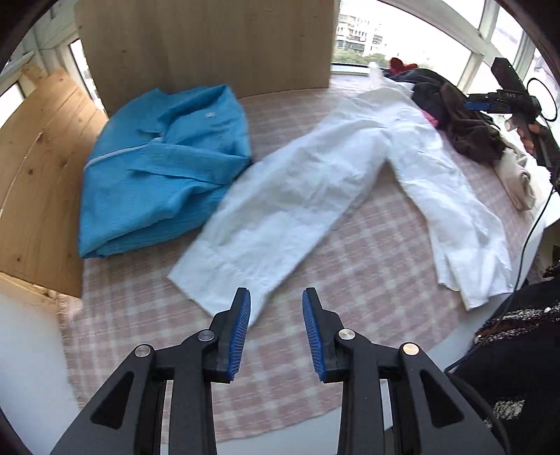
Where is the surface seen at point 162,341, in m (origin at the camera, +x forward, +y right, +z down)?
(0.205, -0.137, 0.124)

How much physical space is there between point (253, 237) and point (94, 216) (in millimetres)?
217

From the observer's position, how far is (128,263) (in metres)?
0.245

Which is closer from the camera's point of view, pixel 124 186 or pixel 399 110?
pixel 124 186

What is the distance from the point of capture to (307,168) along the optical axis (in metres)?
0.262

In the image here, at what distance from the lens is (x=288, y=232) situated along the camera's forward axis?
0.822ft

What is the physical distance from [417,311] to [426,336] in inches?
1.55

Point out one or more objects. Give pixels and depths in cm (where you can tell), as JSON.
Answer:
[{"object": "pink checked cloth", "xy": [368, 252], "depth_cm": 25.9}, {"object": "wooden boards", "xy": [35, 168]}]

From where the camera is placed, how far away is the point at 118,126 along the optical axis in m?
0.253

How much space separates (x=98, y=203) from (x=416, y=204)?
18.63 inches

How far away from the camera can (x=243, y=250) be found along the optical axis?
0.784 ft

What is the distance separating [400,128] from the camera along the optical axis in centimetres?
33.0

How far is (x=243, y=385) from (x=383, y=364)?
18.8cm

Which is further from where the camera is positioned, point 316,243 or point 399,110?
point 399,110

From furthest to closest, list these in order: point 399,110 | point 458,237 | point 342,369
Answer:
1. point 399,110
2. point 458,237
3. point 342,369

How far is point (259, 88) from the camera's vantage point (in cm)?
41.3

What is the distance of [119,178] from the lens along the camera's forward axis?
0.707ft

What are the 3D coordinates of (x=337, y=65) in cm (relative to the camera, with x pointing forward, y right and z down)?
(50.2, 19.1, -54.8)
